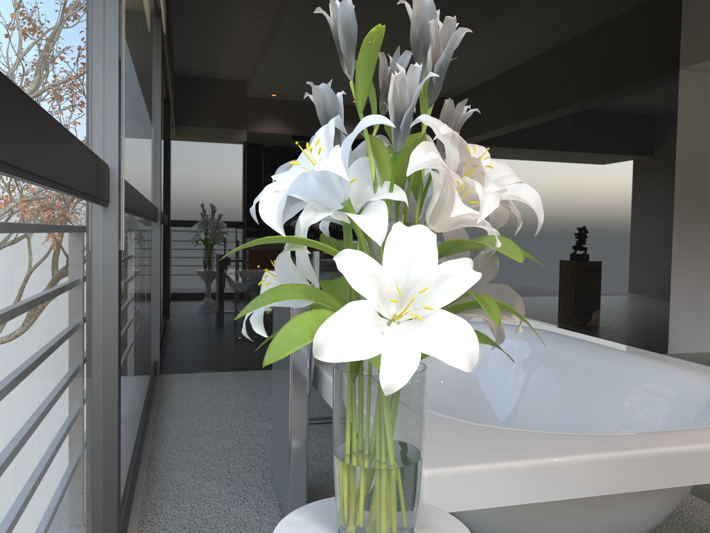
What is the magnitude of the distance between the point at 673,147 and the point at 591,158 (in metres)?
0.78

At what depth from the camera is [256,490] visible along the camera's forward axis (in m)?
2.24

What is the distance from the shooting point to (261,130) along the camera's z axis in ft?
13.5

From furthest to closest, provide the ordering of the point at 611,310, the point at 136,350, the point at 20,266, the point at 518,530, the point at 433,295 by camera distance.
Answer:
the point at 611,310, the point at 136,350, the point at 518,530, the point at 20,266, the point at 433,295

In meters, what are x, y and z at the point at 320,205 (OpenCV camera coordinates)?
(-0.05, -0.07, 0.82)

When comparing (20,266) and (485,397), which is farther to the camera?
(485,397)

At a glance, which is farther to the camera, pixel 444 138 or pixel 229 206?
pixel 229 206

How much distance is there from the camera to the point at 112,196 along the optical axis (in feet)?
4.58

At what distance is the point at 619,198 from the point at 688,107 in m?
0.99

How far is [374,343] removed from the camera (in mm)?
718

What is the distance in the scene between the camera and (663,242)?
16.4 feet

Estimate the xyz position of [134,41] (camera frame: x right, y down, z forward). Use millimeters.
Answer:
(-1197, -1190, 3344)

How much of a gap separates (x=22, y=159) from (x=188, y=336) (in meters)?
3.53

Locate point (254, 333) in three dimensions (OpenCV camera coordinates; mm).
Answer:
(-678, 494, 4158)

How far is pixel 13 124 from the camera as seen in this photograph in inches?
23.9

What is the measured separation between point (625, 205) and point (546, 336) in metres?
2.59

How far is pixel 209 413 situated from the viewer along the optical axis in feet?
10.4

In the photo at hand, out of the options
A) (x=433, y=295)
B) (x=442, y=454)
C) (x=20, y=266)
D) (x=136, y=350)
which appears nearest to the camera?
(x=433, y=295)

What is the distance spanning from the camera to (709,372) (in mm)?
2024

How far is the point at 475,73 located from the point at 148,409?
320 centimetres

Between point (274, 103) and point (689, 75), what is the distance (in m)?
3.41

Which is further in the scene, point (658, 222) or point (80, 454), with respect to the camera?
point (658, 222)

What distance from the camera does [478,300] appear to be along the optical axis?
0.79 meters
